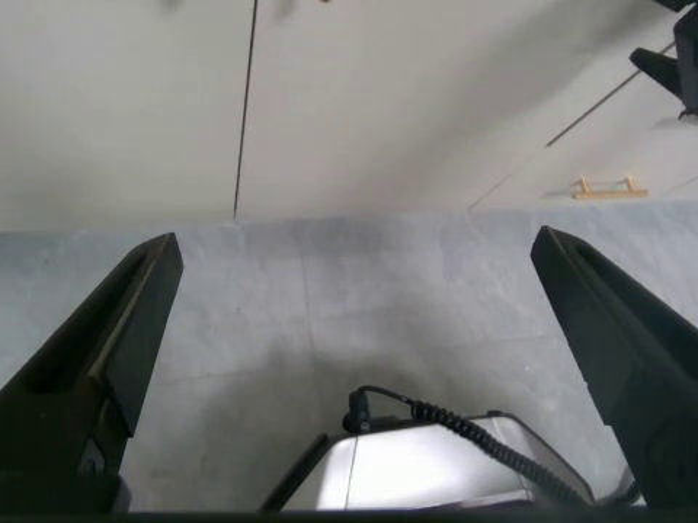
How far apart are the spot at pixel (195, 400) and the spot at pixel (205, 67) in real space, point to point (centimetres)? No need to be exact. 51cm.
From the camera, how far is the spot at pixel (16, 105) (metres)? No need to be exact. 0.38m.
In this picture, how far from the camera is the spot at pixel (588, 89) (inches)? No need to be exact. 22in.
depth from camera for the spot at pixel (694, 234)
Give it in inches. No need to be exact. 44in.
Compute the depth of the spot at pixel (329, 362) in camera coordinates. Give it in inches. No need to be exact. 31in.
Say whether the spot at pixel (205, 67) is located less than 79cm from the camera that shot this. Yes.
